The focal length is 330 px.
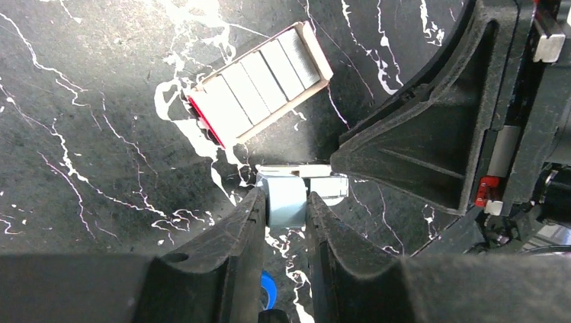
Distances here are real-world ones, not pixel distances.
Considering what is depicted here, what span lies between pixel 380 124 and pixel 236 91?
0.08 m

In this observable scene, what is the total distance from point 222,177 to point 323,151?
70 millimetres

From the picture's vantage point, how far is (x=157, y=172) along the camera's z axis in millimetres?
183

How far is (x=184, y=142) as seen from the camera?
0.19 m

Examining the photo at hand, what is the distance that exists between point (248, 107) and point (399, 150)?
0.09 m

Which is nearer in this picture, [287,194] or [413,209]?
[287,194]

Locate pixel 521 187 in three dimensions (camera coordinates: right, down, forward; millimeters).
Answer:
(105, 11, 144)

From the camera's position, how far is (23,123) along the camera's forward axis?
0.505ft

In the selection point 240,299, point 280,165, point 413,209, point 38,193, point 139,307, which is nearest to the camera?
point 139,307

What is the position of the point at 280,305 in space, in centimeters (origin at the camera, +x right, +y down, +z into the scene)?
(-0.3, 10.3, 23.7)

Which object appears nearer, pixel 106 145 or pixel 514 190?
pixel 514 190

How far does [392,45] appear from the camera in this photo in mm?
229

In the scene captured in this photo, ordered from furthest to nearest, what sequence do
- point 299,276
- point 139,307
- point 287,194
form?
point 299,276 → point 287,194 → point 139,307

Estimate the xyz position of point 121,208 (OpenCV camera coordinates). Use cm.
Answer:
(-8.9, 2.5, 18.0)

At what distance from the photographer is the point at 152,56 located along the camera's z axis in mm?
170

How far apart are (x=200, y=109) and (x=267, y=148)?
2.03 inches

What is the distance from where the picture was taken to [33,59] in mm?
151

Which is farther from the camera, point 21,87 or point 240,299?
point 21,87

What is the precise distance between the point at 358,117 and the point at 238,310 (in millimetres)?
180

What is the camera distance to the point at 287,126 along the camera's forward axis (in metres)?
0.21

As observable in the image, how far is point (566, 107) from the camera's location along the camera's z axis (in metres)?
0.13

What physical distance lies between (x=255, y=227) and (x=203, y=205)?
0.10 meters

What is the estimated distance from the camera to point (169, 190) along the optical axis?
0.19 meters
